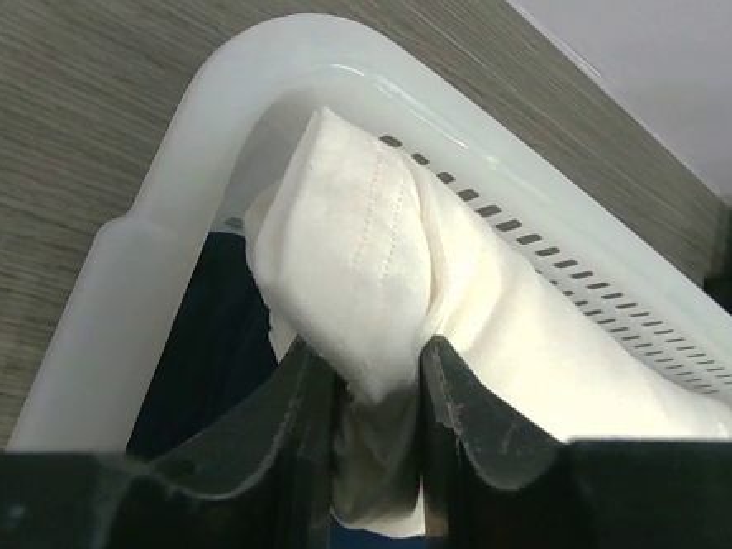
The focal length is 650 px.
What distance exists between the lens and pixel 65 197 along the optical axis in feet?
0.660

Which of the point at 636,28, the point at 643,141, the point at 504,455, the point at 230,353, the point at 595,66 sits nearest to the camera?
the point at 504,455

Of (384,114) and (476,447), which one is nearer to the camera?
(476,447)

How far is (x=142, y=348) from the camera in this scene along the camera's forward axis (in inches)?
4.37

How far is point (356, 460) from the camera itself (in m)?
0.124

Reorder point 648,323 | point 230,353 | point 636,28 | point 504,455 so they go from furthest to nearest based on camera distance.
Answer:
1. point 636,28
2. point 648,323
3. point 230,353
4. point 504,455

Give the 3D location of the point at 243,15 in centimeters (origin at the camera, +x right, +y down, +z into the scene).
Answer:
(-4.5, -9.6, 24.0)

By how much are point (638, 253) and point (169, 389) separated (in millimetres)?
156

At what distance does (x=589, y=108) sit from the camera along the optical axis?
382 millimetres

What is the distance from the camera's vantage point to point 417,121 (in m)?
0.156

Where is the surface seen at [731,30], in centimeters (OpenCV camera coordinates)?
(18.1, -12.1, 31.0)

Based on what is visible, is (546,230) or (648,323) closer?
(546,230)

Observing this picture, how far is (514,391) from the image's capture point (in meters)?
0.168

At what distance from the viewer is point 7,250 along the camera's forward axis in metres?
0.191

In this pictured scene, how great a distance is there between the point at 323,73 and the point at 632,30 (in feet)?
0.856

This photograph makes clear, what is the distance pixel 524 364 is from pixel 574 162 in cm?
23.3

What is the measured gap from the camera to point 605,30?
0.339m

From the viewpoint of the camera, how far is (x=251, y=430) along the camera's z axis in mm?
89

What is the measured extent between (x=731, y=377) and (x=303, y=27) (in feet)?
0.860

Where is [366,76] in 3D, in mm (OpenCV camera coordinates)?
(0, -44, 143)

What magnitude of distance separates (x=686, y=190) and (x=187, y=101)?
43.3 centimetres

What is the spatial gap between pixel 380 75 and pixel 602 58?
268 mm

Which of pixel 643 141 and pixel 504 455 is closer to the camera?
pixel 504 455
